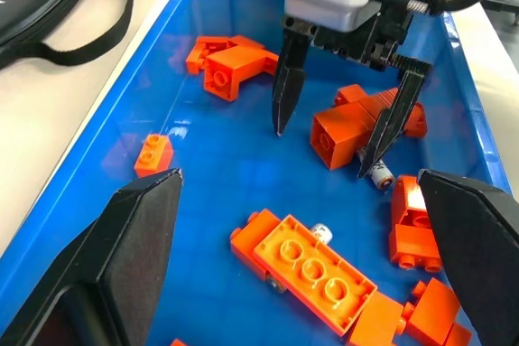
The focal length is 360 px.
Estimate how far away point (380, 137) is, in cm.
21.8
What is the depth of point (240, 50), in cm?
29.9
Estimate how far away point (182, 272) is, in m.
0.200
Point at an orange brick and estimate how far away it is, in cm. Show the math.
Position in the image: (375, 329)
Endpoints: (358, 319), (394, 334)
Span in the image = √((394 − 358)² + (334 − 319)²) = 39 px
Physical span ≈ 1.8 cm
Depth = focal length × physical span / span in the image = 360 × 1.8 / 39 = 16.6 cm
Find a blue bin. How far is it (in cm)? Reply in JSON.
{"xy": [241, 171], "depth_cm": 24.5}
